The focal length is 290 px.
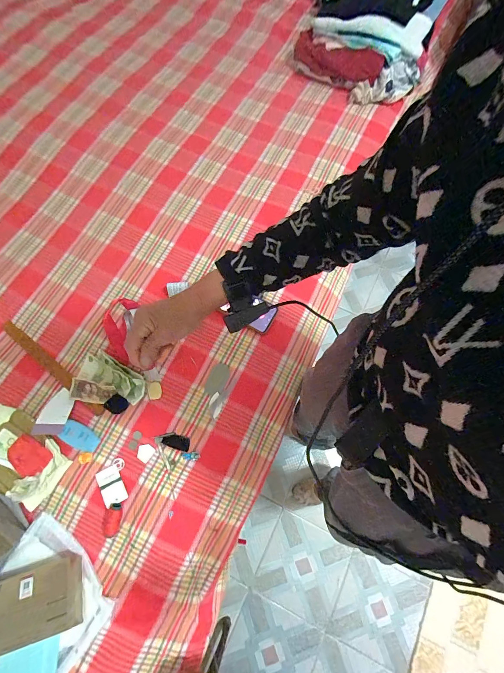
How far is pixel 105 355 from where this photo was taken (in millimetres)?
639

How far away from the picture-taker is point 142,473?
0.562 metres

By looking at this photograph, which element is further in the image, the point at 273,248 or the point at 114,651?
the point at 114,651

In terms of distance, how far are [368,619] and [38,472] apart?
1.224 m

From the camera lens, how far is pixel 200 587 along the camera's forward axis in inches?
20.61

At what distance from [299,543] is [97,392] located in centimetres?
97.2

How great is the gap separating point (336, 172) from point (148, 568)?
1082 mm

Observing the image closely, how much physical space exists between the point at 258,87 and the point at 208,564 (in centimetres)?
139.6

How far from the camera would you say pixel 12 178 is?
80.2cm

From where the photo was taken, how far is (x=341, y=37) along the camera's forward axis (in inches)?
41.12

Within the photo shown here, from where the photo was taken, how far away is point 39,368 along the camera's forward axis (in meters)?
0.644

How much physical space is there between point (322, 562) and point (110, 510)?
3.035 feet

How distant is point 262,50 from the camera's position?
1.138 m

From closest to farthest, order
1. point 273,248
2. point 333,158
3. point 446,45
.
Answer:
point 273,248 < point 333,158 < point 446,45

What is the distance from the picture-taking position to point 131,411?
604mm

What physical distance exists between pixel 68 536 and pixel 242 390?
1.444 feet

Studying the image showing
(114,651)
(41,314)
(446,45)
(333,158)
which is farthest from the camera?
(446,45)

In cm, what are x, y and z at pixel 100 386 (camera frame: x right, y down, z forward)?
(-33.2, 11.1, 61.7)

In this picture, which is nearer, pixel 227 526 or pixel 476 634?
pixel 227 526

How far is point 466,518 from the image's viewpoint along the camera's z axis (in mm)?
195

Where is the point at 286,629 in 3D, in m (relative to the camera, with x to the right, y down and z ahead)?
(0.121, 1.036, 0.967)

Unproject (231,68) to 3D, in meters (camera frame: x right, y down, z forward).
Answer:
(-0.075, -0.922, 1.074)

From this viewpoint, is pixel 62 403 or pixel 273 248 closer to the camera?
pixel 273 248
